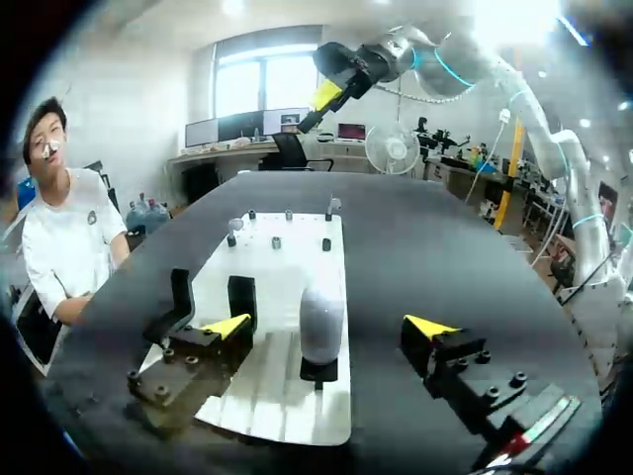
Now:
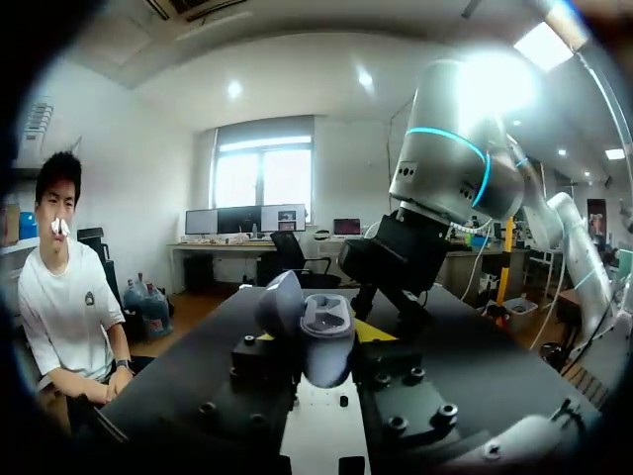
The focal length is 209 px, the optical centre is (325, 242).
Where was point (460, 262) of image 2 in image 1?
[463, 180]
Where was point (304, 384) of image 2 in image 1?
[288, 230]
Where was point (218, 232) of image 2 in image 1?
[218, 140]
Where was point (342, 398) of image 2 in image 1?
[325, 241]
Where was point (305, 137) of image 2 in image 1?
[310, 45]
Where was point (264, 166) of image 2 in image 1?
[267, 74]
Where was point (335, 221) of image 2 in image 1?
[340, 125]
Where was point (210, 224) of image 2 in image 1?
[210, 133]
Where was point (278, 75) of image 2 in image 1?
out of view
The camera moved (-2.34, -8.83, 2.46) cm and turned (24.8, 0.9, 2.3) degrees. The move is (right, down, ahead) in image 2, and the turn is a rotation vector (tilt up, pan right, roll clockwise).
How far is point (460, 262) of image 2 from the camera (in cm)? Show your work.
Same point in image 1: (463, 180)
Lens distortion: too large to triangulate
Depth by eye: about 132.1 cm
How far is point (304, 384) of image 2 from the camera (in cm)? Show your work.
Same point in image 1: (288, 230)
Lens distortion: too large to triangulate
Depth by eye: about 23.5 cm
